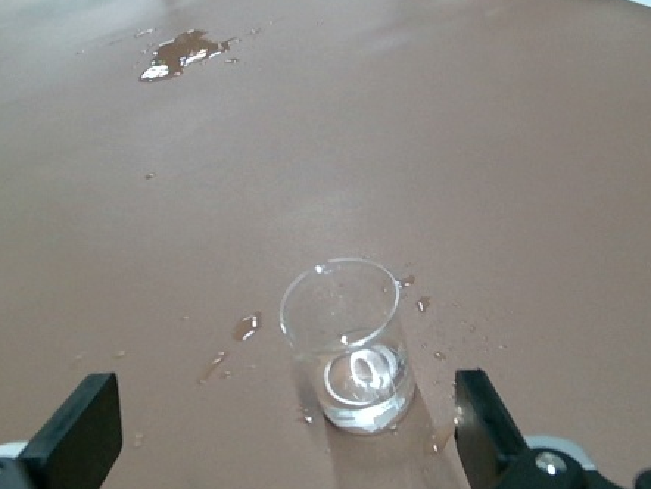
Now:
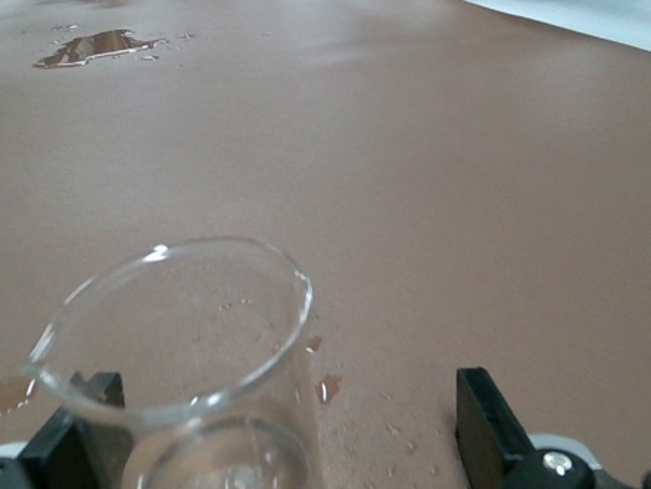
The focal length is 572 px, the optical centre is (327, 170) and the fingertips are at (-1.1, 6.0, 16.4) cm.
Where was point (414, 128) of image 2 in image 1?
[457, 113]
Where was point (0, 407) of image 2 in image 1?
[244, 332]
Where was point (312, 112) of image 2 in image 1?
[377, 105]
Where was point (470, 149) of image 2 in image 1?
[501, 128]
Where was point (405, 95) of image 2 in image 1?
[447, 80]
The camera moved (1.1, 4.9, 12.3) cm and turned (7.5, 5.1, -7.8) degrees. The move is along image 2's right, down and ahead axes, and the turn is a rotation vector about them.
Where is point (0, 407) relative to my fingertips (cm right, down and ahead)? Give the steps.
In image 1: (244, 332)
Lens distortion: small
Without the rotation = (244, 332) rotated by (-7.5, -5.1, 7.8) degrees = (158, 403)
Disparity in x = 158 − 0 = 158 px
Pixels from centre = 158 − 327 = -169 px
Depth = (focal length × move right − pixels from centre × move ahead) / disparity = (572 × 1.1 − (-169) × 12.3) / 158 = (629.2 − (-2078.7)) / 158 = 2707.9 / 158 = 17.1 cm
Right of the camera ≈ -9.9 cm
Down from the camera ≈ 7.2 cm
From the fingertips = (right, down, depth) − fingertips = (-9.9, 7.2, 17.1) − (-1.1, 6.0, 16.4) = (-8.8, 1.2, 0.7) cm
Is that point where the fingertips would close? no
